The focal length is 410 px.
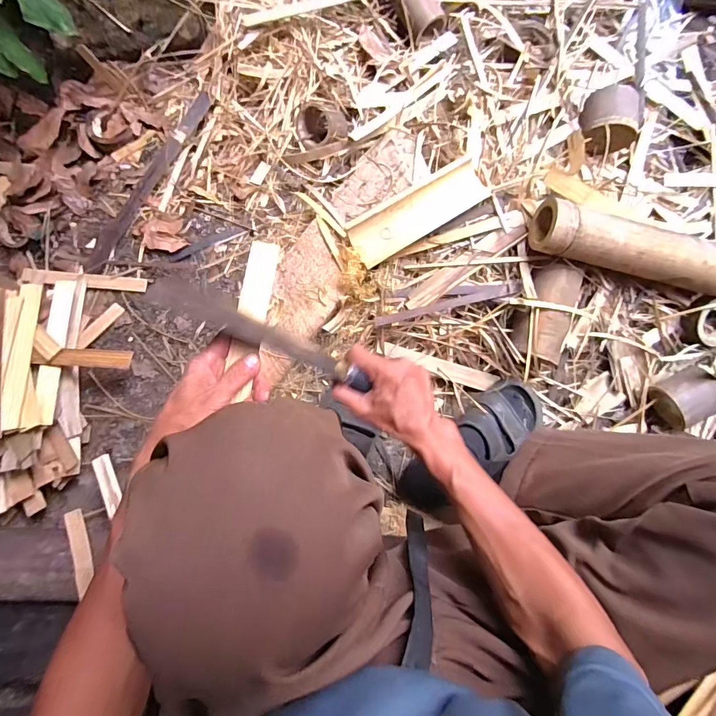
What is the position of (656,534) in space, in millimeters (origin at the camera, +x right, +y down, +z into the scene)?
(266, 153, 366)

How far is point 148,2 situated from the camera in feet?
2.216

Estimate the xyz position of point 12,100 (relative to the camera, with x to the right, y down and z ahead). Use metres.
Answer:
(-0.655, -0.495, 0.763)

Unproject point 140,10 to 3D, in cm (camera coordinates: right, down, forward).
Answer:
(-37.9, -61.2, 67.6)

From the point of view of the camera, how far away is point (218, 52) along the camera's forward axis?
70.7 cm

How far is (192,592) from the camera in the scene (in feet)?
0.510

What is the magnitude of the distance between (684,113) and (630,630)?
0.796 m

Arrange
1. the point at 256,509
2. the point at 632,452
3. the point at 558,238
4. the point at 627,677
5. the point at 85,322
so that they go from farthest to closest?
the point at 85,322, the point at 558,238, the point at 632,452, the point at 627,677, the point at 256,509

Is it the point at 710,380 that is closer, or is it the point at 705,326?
the point at 710,380

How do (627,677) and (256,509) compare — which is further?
(627,677)

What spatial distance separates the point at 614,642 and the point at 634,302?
528 millimetres

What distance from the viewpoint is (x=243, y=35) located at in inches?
27.21

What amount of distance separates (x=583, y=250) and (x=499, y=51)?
422 millimetres

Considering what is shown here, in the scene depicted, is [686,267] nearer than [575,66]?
Yes

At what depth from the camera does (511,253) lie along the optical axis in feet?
2.112

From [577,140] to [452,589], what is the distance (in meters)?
0.571

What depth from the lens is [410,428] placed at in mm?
442

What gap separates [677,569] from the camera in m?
0.354

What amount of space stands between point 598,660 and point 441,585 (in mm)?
157

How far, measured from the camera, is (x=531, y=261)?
62.2 centimetres

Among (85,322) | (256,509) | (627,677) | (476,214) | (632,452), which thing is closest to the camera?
(256,509)

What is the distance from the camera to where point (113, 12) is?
67.2 cm

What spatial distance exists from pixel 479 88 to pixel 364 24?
0.846 feet
